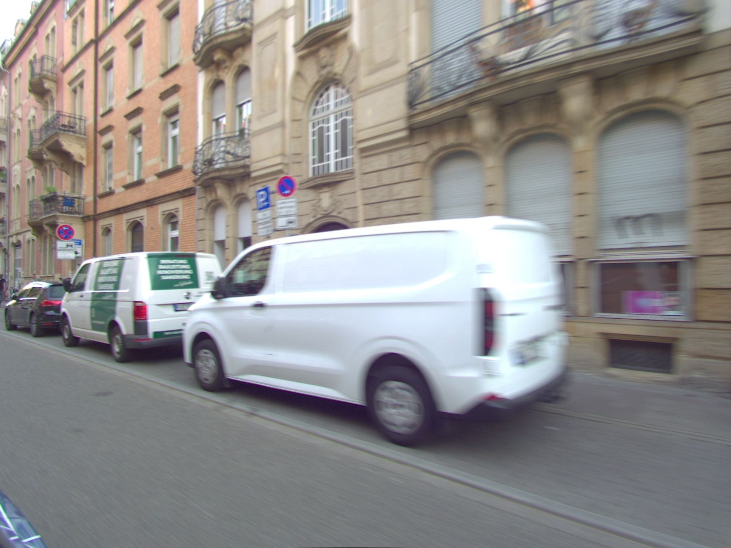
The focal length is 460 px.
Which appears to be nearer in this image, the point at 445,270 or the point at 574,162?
the point at 445,270

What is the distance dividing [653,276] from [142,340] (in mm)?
7647

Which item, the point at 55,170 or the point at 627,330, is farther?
the point at 55,170

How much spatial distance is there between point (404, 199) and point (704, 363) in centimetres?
513

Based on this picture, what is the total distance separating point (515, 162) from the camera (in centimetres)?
760

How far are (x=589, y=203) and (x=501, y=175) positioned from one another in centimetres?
148

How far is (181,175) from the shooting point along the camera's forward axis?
14523mm

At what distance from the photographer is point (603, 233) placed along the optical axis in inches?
263

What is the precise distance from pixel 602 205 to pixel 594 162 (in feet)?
2.01

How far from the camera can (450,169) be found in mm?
8357

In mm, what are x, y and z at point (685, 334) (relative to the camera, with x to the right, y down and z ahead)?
(3965, 730, 5742)

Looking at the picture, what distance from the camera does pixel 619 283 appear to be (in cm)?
638

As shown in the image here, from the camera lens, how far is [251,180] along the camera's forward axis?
11873 mm

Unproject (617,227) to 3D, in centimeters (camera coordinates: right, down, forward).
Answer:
(358, -64, 657)

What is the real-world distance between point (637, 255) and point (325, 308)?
4.68 meters

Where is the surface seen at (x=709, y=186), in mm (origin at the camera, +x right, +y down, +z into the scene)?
(4201, -1049, 5672)

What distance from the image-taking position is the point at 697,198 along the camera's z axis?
5.81 m

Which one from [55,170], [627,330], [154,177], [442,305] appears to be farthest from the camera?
[55,170]

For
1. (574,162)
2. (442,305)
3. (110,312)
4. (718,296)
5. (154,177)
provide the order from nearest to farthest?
(442,305), (718,296), (574,162), (110,312), (154,177)

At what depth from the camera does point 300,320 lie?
4635 mm

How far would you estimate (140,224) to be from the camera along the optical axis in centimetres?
1640

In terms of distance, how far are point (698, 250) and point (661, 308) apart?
0.83 meters

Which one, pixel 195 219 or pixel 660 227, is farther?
pixel 195 219
